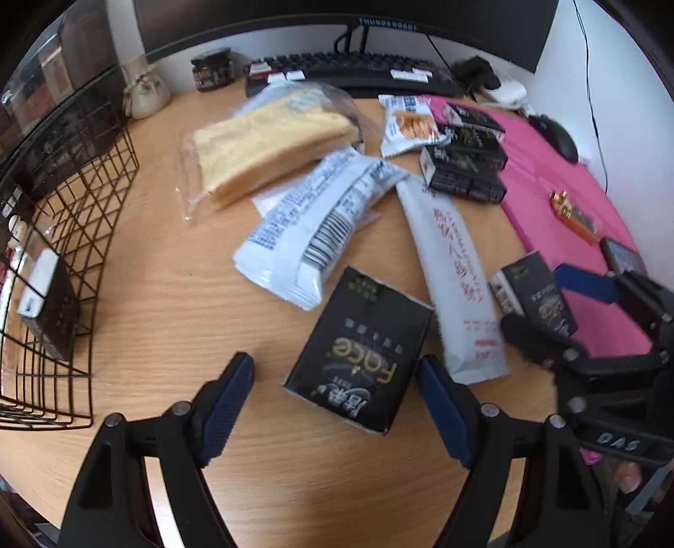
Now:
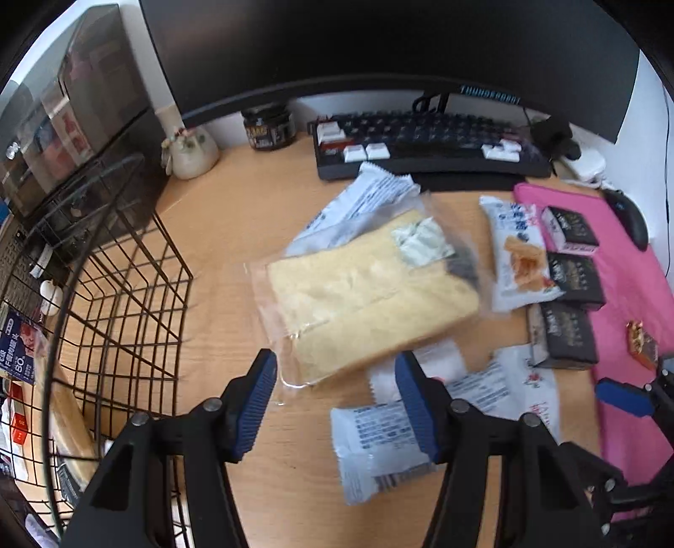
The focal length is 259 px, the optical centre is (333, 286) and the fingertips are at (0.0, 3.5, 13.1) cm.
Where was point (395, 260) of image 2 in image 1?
[285, 110]
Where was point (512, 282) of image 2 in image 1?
[398, 132]
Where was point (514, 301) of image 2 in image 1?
[401, 145]
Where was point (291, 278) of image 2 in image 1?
[209, 133]
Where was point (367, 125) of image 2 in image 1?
[291, 61]
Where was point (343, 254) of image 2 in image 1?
[248, 115]
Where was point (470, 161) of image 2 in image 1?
[378, 80]
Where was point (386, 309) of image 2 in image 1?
[273, 133]
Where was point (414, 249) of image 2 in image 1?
[300, 104]
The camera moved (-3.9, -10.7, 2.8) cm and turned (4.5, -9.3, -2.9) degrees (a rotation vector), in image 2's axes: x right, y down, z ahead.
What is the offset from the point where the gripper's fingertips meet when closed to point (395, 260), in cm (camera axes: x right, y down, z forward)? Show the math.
Match in image 1: (285, 110)
Lens distortion: too large to triangulate
Depth by eye ≈ 14.7 cm
Right of the camera = (x − centre x) × depth ÷ focal length = (395 − 333) × 14.7 ÷ 259 = 3.5 cm
Down from the camera = (y − centre y) × depth ÷ focal length = (260 − 286) × 14.7 ÷ 259 = -1.5 cm
From the fingertips = (right, down, depth) − fingertips = (3.5, -1.5, 14.7) − (0.0, 3.5, 13.1) = (3.5, -5.0, 1.6) cm
Is that point where the fingertips would close? no
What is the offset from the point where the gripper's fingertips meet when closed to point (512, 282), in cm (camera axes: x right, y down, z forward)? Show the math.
Match in image 1: (398, 132)
Lens distortion: too large to triangulate
Depth by eye ≈ 15.3 cm
Right of the camera ≈ 12.8 cm
Down from the camera ≈ -0.3 cm
From the fingertips = (right, down, depth) − fingertips = (12.8, -0.3, 15.3) − (0.0, 3.5, 13.1) = (12.8, -3.8, 2.2) cm
Is that point where the fingertips would close? no
